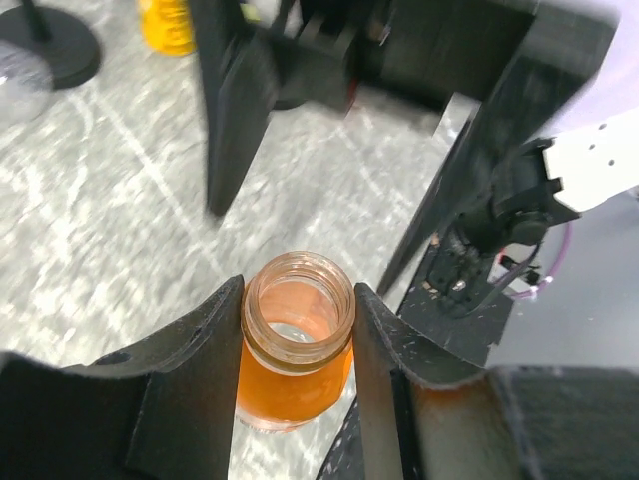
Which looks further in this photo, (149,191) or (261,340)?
(149,191)

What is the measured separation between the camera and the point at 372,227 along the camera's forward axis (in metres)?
0.465

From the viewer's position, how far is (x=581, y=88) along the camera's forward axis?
102 mm

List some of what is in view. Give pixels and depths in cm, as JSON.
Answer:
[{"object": "squat orange bottle", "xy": [295, 345], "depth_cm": 12.8}]

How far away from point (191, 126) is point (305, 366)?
391 millimetres

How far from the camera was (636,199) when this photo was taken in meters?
0.618

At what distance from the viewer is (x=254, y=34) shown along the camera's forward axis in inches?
5.99

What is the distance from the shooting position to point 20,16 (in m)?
0.413

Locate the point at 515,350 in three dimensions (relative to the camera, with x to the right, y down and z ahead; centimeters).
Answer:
(23.1, 12.6, 45.4)

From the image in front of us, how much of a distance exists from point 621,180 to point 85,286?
1.580 feet

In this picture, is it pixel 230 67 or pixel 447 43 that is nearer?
pixel 447 43

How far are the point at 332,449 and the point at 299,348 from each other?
0.938 feet

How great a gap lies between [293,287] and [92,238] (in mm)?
312

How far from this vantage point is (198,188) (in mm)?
422

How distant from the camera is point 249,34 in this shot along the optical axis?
0.149 metres

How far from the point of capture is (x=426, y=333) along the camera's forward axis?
43.1cm

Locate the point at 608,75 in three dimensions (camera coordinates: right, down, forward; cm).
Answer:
(41.0, -23.6, 54.7)

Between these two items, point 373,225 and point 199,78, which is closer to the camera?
point 199,78
